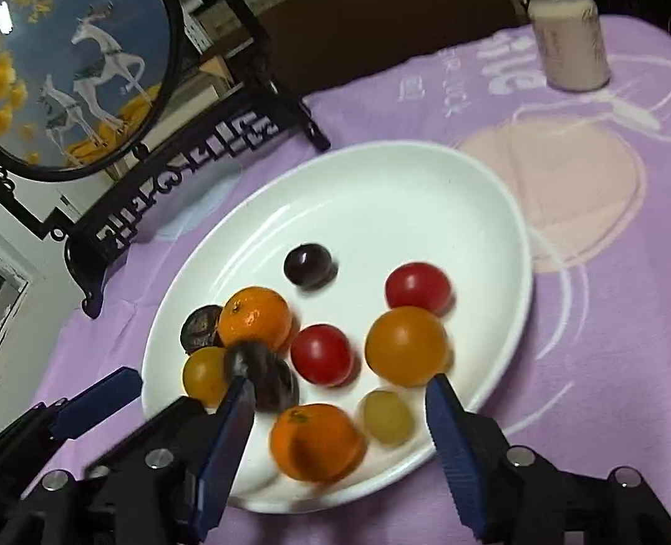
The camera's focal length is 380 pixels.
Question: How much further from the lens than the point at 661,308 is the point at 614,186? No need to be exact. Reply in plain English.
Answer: 0.05m farther.

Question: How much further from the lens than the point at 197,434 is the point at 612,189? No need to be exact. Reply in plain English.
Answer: 0.10m farther.

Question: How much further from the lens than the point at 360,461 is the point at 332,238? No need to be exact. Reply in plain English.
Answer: 0.13m farther.

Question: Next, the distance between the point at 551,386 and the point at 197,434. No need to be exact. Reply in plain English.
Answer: Looks like 0.14m.

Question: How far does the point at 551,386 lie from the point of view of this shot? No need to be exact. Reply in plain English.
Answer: I'd estimate 0.14m.

